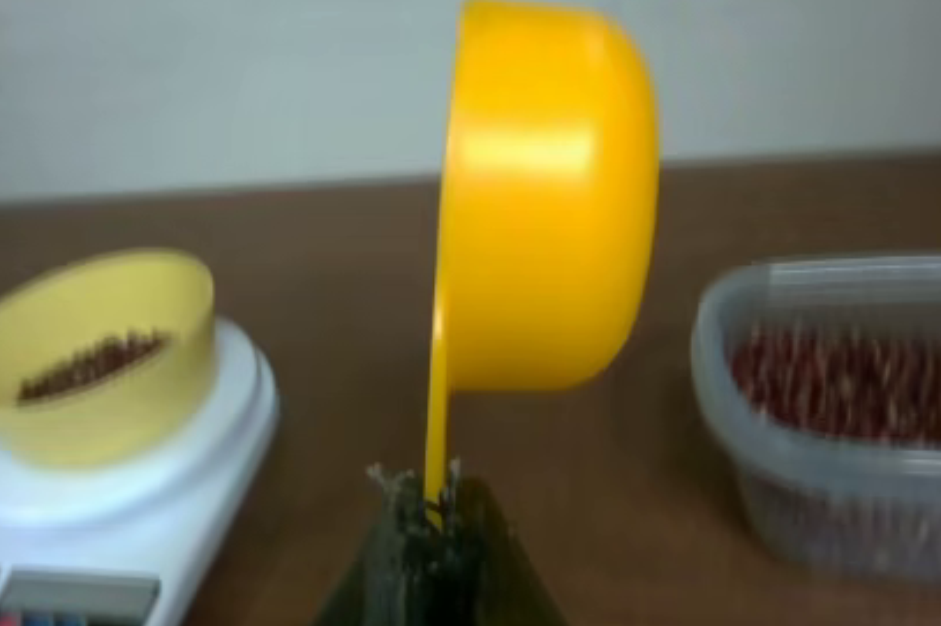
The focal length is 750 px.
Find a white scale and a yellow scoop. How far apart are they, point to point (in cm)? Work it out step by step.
White scale: pixel (31, 560), depth: about 30.2 cm
Yellow scoop: pixel (551, 142), depth: about 9.7 cm
Gap across the image: about 23.2 cm
Depth gap = 30.2 - 9.7 = 20.5 cm
Distance = sqrt(gap across the image^2 + depth gap^2) = sqrt(23.2^2 + 20.5^2) = 31.0 cm
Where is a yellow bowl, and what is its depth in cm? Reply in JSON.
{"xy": [139, 287], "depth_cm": 39.1}
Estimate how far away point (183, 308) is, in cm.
38.1
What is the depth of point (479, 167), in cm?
9.6
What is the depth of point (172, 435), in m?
0.330
